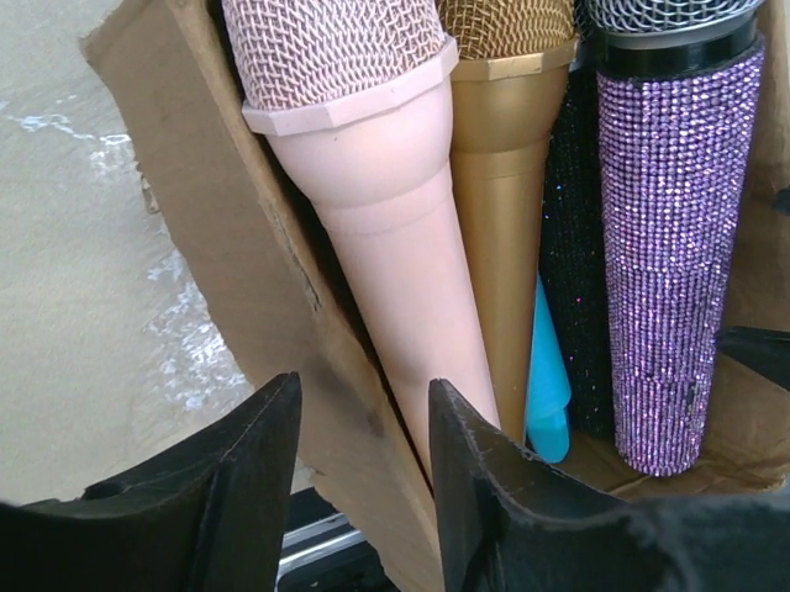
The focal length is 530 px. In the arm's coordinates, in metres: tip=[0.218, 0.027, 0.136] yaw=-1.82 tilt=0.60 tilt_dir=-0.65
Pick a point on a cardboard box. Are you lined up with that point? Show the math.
Cardboard box: pixel (247, 233)
Spot straight below the gripper: (364, 385)
Offset right in the image ~ -0.030 m
Offset up in the image ~ 0.043 m
Image right, in the arm's axes = (cos(yaw), sin(yaw)) = (cos(-1.82), sin(-1.82)) = (-0.247, -0.969)
Image up, in the arm's axes = (-sin(yaw), cos(yaw)) = (0.969, -0.247)
Move = offset right * image right + offset up * image up = -0.030 * (-0.247, -0.969) + 0.043 * (0.969, -0.247) = (0.049, 0.018) m
Goal = tip + move = (0.218, 0.027) + (0.049, 0.018) = (0.267, 0.045) m
Distance to move = sqrt(0.049**2 + 0.018**2) = 0.052 m
Lined up (within 0.02 m)? 0.052 >= 0.02, so no
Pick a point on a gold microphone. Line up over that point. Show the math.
Gold microphone: pixel (516, 33)
Spot straight below the gripper: (364, 385)
Offset right in the image ~ 0.037 m
Offset up in the image ~ 0.091 m
Image right, in the arm's axes = (cos(yaw), sin(yaw)) = (cos(-1.82), sin(-1.82)) = (-0.247, -0.969)
Image up, in the arm's axes = (-sin(yaw), cos(yaw)) = (0.969, -0.247)
Move = offset right * image right + offset up * image up = 0.037 * (-0.247, -0.969) + 0.091 * (0.969, -0.247) = (0.079, -0.058) m
Goal = tip + move = (0.218, 0.027) + (0.079, -0.058) = (0.297, -0.031) m
Distance to move = sqrt(0.079**2 + (-0.058)**2) = 0.098 m
Lined up before moving (within 0.02 m)? 0.098 >= 0.02, so no
